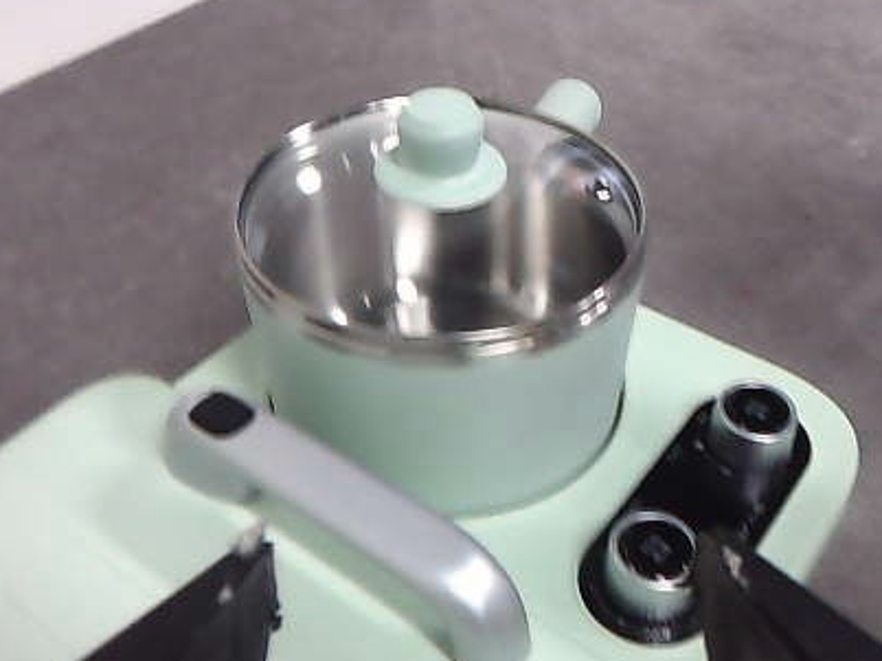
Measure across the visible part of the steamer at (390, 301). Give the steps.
True size ≈ 14.0 cm
Endpoints: (249, 301), (637, 301)
Size in pixels = 637 - 249 = 388 px
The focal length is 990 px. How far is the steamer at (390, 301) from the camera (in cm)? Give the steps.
Depth = focal length × true size / size in pixels = 990 × 14.0 / 388 = 35.7 cm
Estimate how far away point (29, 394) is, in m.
0.51
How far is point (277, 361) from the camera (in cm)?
36.5
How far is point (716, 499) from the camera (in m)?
0.39
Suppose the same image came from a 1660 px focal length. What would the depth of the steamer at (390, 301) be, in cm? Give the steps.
Depth = focal length × true size / size in pixels = 1660 × 14.0 / 388 = 59.9 cm
